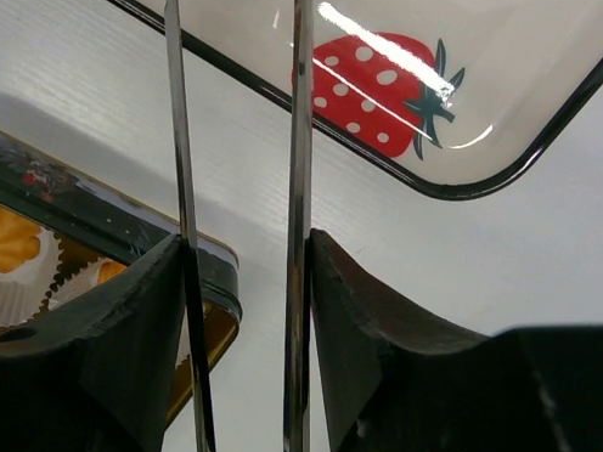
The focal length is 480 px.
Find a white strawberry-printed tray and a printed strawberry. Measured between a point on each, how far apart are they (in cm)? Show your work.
White strawberry-printed tray: pixel (479, 6), depth ≈ 22.3 cm
Printed strawberry: pixel (366, 94), depth ≈ 23.7 cm
Offset in the image plane ≈ 6.4 cm
Depth offset = 23.7 - 22.3 = 1.4 cm
Straight-line distance = √(offset in the image plane² + depth offset²) = √(6.4² + 1.4²) = 6.6 cm
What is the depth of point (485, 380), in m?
0.035
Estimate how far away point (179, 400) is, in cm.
25.3
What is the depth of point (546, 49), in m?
0.232
